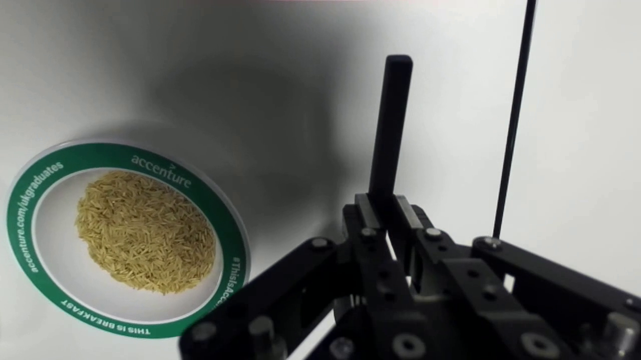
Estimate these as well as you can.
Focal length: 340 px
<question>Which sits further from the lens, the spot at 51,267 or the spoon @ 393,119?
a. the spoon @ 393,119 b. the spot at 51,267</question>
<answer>b.</answer>
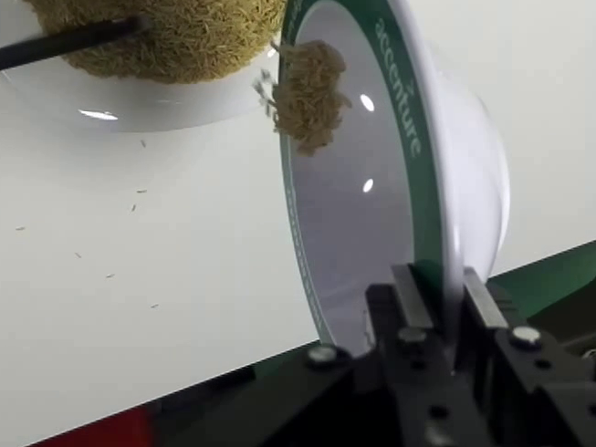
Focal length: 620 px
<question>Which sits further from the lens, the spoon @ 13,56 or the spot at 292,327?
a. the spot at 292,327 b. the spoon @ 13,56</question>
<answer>a.</answer>
